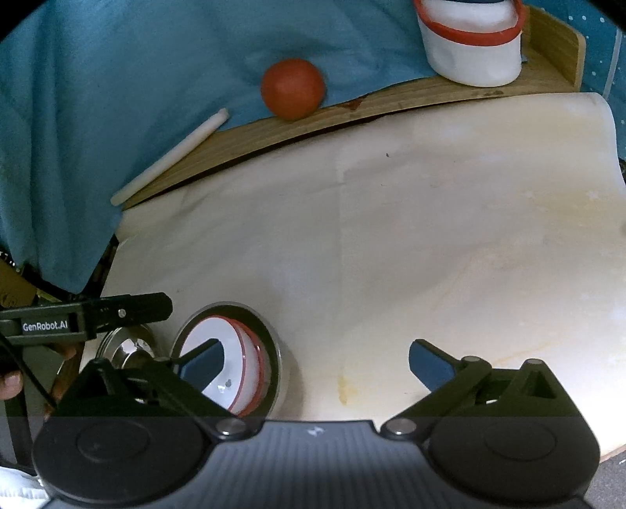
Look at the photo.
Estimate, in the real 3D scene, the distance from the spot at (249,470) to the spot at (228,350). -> ~6.6 in
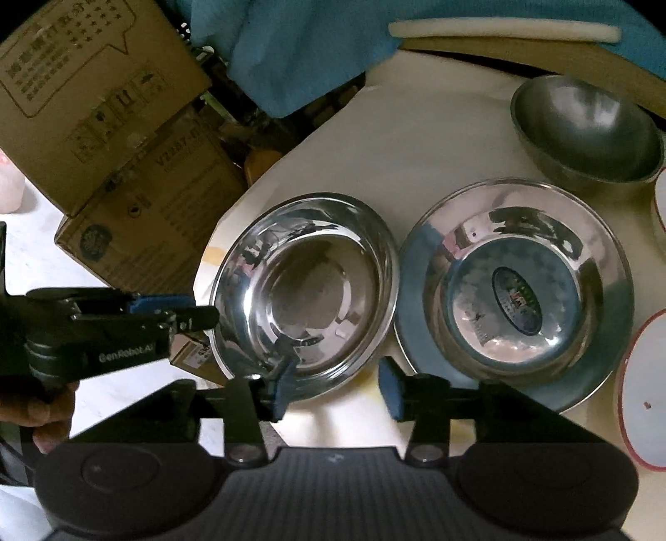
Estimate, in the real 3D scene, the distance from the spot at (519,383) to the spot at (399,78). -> ~12.0 in
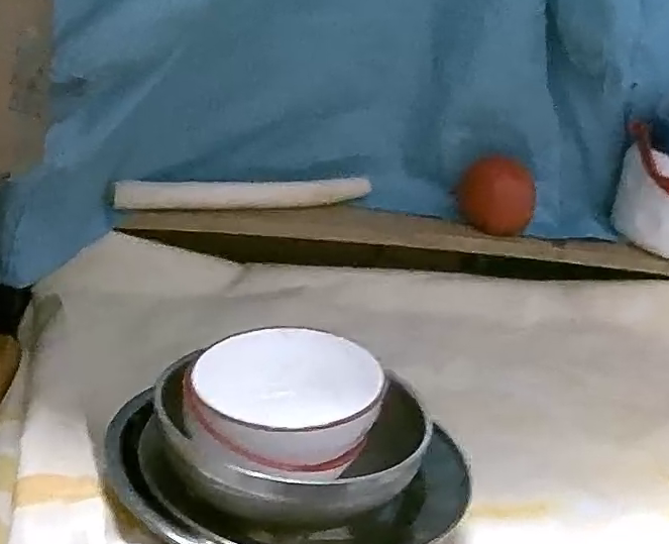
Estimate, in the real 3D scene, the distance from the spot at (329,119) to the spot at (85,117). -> ~11.0 in
